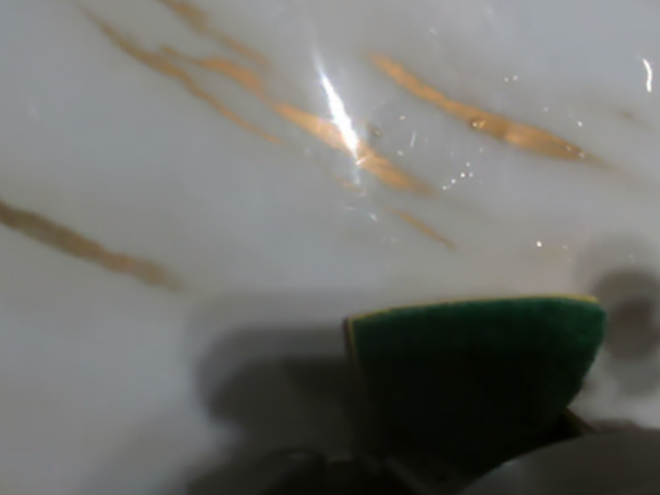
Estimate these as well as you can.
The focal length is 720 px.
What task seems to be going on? The surface seems to be getting wiped or scrubbed with a sponge.
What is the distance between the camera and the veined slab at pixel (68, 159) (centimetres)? 20.5 cm
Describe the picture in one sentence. A dark green sponge or pad with a thin yellow edge is over a glossy white marble-look surface with golden-brown veins, bright reflections and soft shadows.
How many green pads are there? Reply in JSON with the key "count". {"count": 1}
